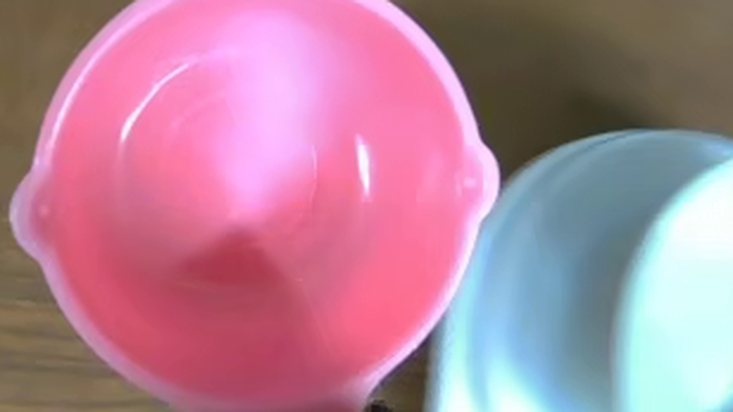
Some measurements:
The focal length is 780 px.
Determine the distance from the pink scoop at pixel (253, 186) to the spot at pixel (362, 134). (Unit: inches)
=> 0.6
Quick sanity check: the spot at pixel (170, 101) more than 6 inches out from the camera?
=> No
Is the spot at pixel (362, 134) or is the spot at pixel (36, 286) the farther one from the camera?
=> spot at pixel (36, 286)
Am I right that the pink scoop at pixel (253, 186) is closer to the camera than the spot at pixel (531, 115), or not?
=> Yes
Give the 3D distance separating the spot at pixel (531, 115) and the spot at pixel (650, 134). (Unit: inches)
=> 1.8
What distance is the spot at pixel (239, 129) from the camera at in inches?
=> 3.6
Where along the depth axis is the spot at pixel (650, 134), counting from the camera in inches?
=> 10.3
